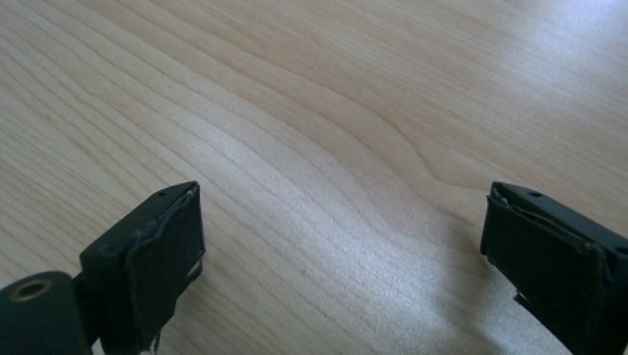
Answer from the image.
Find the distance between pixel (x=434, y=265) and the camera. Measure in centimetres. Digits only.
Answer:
10.2
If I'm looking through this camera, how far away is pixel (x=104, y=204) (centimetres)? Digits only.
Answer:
11.5
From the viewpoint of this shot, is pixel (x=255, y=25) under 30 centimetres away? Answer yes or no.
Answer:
yes
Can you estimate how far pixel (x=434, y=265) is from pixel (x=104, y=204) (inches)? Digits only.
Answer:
4.6
